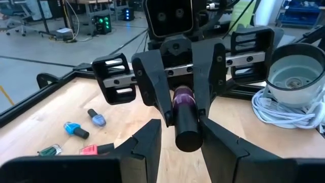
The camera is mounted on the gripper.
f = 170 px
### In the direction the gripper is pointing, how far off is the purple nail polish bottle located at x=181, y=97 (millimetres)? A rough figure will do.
About 18 mm

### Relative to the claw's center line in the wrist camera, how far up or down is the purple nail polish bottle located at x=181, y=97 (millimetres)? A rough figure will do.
Up: 10 mm

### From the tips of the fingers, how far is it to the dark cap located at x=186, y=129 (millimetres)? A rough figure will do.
About 20 mm

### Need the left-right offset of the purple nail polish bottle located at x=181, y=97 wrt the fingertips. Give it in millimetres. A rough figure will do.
Right: 3 mm

